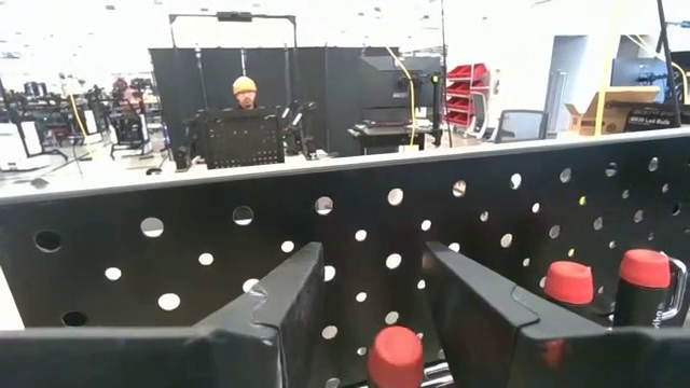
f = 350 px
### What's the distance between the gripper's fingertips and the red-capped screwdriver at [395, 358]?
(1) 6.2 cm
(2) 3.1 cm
2

